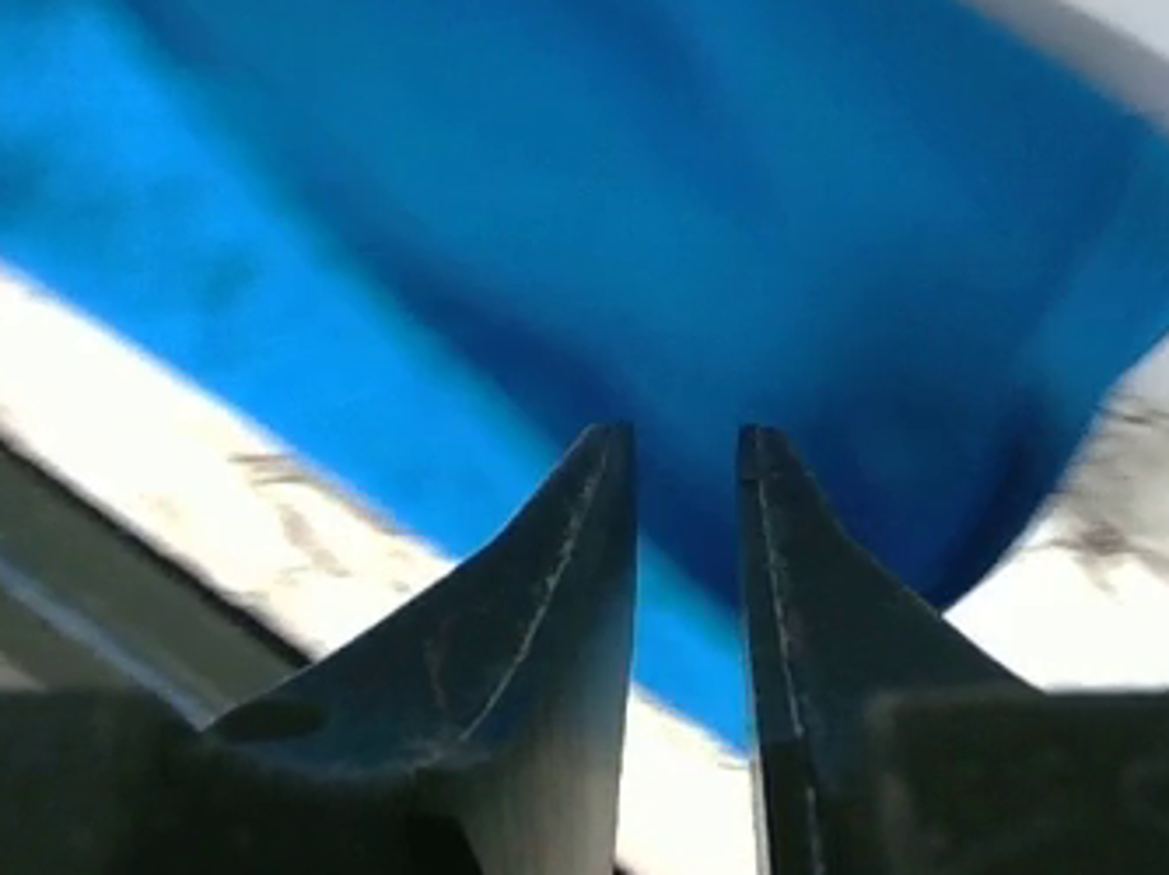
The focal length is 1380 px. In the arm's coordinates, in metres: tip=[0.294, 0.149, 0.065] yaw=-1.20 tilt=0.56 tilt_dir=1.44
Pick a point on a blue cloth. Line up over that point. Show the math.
Blue cloth: pixel (323, 26)
Going straight down, the gripper lands at: (853, 255)
Offset right in the picture ≈ -0.084 m
Offset up in the picture ≈ 0.016 m
Picture right, in the arm's axes = (cos(yaw), sin(yaw)) = (cos(-1.20), sin(-1.20)) = (0.362, -0.932)
Picture up, in the arm's axes = (-sin(yaw), cos(yaw)) = (0.932, 0.362)
Move = offset right × picture right + offset up × picture up = -0.084 × (0.362, -0.932) + 0.016 × (0.932, 0.362) = (-0.015, 0.084) m
Target = tip + move = (0.294, 0.149) + (-0.015, 0.084) = (0.279, 0.233) m
Length of the move = √((-0.015)² + 0.084²) = 0.085 m
Lined up before moving (within 0.02 m)? 0.085 ≥ 0.02, so no
